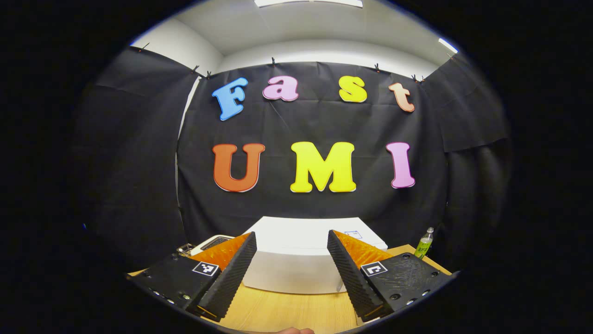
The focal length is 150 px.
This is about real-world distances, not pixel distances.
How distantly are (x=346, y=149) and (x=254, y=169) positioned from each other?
0.476 metres

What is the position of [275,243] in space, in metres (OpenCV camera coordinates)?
(-0.047, 0.210, 0.325)

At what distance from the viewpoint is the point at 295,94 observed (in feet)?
2.508

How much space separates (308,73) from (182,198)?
1.177 metres

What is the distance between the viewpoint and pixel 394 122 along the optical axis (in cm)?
68.3

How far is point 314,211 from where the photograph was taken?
2.251 feet

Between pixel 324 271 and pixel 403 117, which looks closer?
pixel 324 271

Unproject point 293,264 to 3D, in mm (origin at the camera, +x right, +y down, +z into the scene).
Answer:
(-1, 246, 272)

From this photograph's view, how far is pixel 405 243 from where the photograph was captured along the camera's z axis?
57.7 cm

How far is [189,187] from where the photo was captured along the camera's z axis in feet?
2.240

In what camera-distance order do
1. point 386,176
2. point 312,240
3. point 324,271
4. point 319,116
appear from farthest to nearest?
point 319,116 > point 386,176 > point 312,240 > point 324,271

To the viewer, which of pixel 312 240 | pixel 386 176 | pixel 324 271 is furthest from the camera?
pixel 386 176

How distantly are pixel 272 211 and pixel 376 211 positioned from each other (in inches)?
20.94

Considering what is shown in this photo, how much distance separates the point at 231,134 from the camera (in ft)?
2.451

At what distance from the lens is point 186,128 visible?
71.3cm

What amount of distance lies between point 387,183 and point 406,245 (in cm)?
44.5

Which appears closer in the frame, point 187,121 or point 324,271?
point 324,271

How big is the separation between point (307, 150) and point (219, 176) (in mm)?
486

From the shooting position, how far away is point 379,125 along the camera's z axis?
27.35 inches

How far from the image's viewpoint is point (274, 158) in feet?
2.375

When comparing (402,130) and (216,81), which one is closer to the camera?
(402,130)

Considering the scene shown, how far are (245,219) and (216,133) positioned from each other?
561 millimetres

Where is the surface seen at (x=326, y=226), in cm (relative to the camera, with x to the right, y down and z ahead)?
(10.7, 21.6, 45.2)
